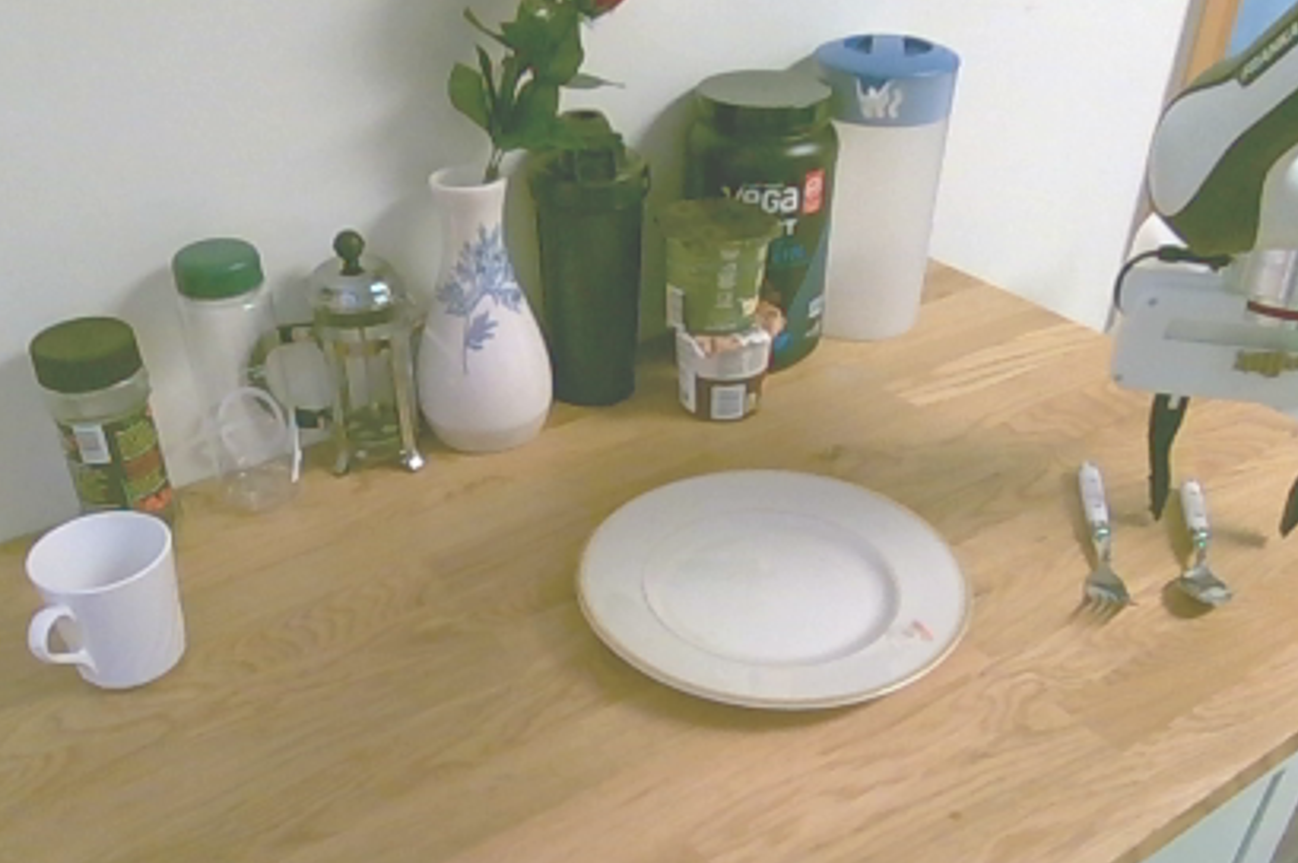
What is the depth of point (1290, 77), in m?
0.582
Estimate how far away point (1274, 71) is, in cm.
59.3
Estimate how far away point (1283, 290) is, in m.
0.766
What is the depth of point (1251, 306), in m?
0.794
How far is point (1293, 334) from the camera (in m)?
0.801
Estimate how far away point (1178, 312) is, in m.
0.817
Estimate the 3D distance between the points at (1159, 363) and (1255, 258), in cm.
8.9
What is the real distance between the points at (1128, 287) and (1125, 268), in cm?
1.3
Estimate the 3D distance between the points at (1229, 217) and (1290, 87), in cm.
8.4
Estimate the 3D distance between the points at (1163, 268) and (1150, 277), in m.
0.009
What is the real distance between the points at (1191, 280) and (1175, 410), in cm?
9.1
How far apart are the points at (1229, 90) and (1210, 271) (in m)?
0.204
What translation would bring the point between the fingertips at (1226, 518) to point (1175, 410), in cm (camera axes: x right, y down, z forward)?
-5.3, -7.2, -3.7
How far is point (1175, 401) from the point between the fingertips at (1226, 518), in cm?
10.4
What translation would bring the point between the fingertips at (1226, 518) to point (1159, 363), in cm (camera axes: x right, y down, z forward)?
-7.3, -10.1, -5.6
